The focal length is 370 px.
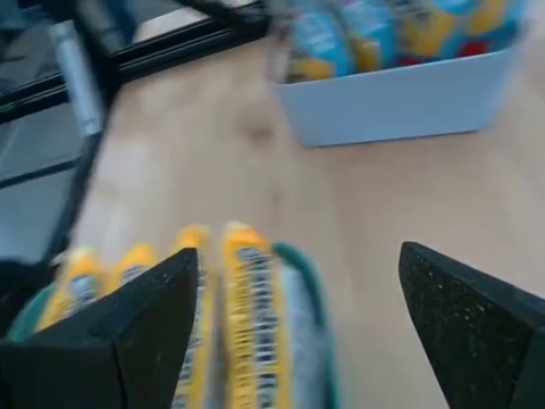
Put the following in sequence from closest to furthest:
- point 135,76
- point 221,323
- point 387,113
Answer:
point 221,323 → point 387,113 → point 135,76

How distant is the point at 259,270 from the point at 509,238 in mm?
189

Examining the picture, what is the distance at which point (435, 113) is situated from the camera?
0.306 meters

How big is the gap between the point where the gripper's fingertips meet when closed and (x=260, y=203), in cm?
23.5

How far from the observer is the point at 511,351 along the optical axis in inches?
2.55

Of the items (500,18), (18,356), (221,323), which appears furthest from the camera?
(500,18)

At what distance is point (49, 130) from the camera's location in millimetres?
538

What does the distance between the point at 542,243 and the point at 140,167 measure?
38.3 centimetres

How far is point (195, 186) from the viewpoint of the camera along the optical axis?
38.1 centimetres

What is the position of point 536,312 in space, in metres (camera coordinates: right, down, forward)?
(0.048, 0.020, 0.069)

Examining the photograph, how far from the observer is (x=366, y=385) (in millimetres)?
232

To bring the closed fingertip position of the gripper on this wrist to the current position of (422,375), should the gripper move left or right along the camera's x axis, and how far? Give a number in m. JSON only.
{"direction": "right", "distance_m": 0.085}

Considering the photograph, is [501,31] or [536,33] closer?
[501,31]

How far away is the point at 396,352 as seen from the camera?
23.9 cm

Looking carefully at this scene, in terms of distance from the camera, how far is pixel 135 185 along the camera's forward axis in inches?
16.15

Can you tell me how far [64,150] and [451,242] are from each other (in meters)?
0.483

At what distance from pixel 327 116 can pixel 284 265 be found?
0.177 m

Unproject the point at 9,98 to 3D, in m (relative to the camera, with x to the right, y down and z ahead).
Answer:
(-0.436, -0.176, 0.594)

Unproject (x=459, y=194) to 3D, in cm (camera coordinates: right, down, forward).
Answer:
(14.5, -0.8, 29.2)

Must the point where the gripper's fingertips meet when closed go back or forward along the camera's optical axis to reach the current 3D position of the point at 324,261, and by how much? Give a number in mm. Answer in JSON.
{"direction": "forward", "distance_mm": 181}

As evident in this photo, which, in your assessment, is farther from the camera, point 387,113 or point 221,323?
point 387,113

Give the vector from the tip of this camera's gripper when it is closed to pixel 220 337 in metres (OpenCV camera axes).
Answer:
(-0.030, 0.041, 0.056)

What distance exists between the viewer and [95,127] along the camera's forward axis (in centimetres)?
49.6

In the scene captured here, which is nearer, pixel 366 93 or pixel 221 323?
pixel 221 323

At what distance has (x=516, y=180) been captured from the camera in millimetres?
286

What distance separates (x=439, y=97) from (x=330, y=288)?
170mm

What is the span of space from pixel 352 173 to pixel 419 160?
0.186ft
